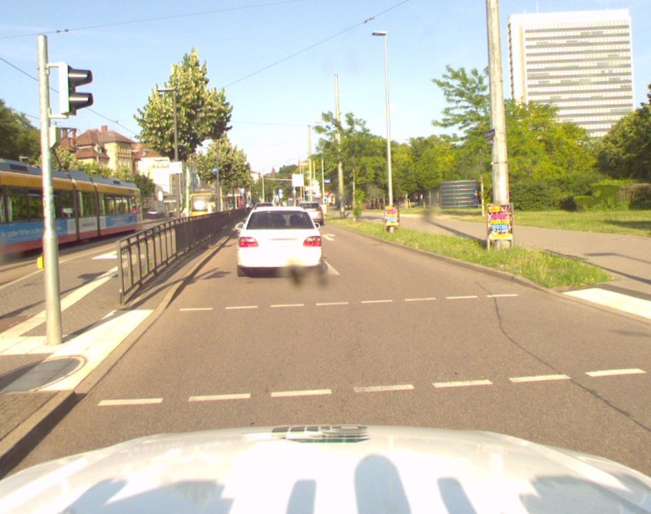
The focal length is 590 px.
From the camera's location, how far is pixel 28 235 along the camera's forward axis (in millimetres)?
20640

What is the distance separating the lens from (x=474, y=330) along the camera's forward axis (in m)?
6.99

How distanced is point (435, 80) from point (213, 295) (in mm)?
26616

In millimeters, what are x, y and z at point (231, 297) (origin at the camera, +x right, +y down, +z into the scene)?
(-1591, 644, 9963)

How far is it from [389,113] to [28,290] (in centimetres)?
1827

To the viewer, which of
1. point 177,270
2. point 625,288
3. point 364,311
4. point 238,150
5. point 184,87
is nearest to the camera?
point 364,311

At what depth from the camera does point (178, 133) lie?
16.2 m

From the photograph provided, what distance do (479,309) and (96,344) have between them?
497 centimetres

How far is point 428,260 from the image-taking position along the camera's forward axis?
1525cm

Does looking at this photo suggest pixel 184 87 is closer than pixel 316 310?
No

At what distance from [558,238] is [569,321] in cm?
1081

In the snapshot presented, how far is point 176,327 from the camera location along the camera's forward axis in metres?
7.63

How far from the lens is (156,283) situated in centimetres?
1075

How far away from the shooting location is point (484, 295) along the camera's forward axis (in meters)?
9.42

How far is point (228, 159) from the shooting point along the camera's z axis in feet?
128

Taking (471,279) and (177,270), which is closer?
(471,279)

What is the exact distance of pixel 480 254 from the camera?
14071mm

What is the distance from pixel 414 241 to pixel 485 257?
635 centimetres

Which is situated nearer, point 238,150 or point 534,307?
point 534,307

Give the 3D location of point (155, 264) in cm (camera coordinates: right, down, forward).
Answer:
(-344, 13, 1180)

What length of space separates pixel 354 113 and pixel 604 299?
30.2m

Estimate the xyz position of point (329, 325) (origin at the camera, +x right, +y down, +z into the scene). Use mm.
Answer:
(27, 825, 7460)

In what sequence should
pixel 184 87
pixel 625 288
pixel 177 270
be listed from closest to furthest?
pixel 625 288 < pixel 177 270 < pixel 184 87
